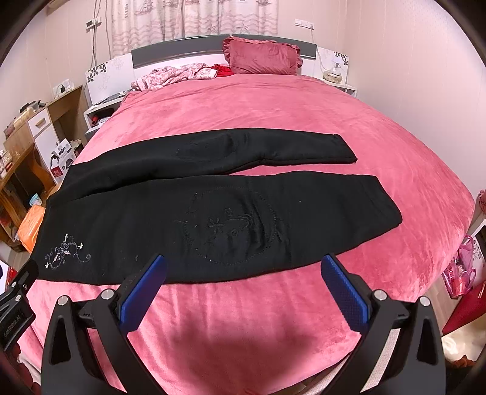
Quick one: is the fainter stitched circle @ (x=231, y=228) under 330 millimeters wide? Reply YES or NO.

YES.

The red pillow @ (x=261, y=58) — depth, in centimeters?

124.3 centimeters.

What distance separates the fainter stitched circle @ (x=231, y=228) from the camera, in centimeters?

26.9 centimeters.

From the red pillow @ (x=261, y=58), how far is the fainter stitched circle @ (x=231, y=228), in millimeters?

1620 millimeters.

